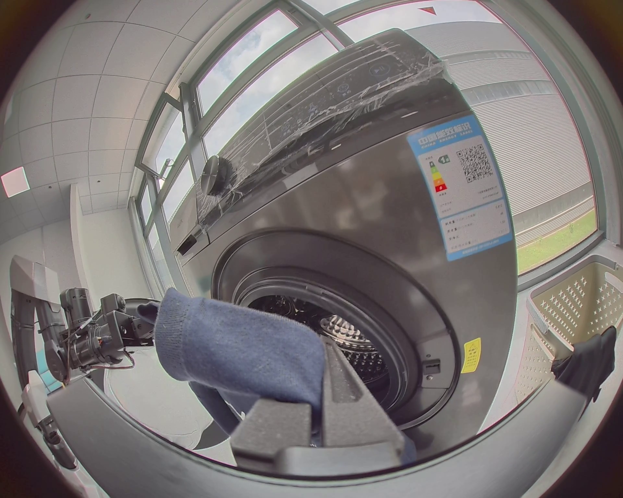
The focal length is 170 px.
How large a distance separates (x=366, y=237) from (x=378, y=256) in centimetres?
2.1

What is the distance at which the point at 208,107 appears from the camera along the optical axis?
1.211m

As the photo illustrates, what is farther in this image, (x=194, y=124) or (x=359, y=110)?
(x=194, y=124)

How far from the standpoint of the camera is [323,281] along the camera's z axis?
193 millimetres

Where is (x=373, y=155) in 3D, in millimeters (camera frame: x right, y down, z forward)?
(52, -79, 127)

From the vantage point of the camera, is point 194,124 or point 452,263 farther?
point 194,124

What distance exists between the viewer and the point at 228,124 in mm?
1187

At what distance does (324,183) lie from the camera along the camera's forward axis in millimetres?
153

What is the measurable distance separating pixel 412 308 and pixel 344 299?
0.074 metres

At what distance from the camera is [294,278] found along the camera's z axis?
0.211 meters

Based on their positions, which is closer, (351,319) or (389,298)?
(389,298)

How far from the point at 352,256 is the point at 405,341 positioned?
0.396 feet

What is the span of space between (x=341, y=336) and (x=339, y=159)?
564 millimetres

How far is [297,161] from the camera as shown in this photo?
0.156 m

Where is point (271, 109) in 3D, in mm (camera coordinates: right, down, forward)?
(-47, -161, 158)

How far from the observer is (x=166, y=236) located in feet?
6.911

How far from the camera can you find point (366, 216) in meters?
0.145

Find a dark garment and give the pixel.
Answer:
(586,363)

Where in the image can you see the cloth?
(240, 353)
